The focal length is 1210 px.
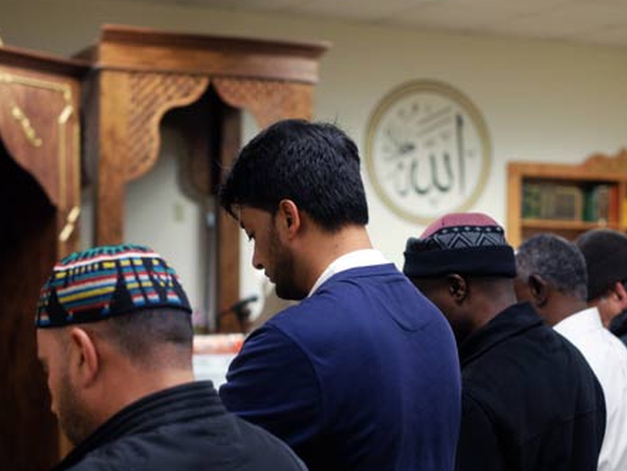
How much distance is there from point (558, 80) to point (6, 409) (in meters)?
4.16

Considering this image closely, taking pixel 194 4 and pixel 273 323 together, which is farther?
pixel 194 4

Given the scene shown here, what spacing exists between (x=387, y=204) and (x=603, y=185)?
5.39 ft

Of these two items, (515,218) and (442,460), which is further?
(515,218)

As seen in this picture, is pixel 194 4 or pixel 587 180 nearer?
pixel 194 4

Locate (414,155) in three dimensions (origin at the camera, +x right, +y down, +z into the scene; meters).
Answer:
(0.59, -0.47, 7.08)

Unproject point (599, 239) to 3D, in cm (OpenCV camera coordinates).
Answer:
(78, 1, 327)

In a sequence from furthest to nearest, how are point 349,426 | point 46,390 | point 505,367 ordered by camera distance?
point 46,390, point 505,367, point 349,426

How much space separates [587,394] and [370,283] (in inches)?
29.4

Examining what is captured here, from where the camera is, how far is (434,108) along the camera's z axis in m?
7.12

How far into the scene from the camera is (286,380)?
166 centimetres

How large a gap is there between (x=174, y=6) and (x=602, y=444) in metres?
4.32

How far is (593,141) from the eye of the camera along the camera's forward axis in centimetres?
765

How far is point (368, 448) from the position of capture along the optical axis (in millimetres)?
1694

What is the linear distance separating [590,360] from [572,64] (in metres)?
5.05

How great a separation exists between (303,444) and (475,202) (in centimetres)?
571

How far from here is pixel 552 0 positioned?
617cm

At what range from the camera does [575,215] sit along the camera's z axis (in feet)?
25.2

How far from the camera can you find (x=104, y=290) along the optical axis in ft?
4.49

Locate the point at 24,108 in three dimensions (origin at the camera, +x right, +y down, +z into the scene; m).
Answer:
(-1.08, -0.47, 4.52)

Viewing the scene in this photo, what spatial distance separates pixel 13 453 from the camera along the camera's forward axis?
4909 mm

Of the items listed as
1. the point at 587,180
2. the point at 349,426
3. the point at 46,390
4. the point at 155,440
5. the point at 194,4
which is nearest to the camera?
the point at 155,440

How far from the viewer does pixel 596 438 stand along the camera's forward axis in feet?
7.75
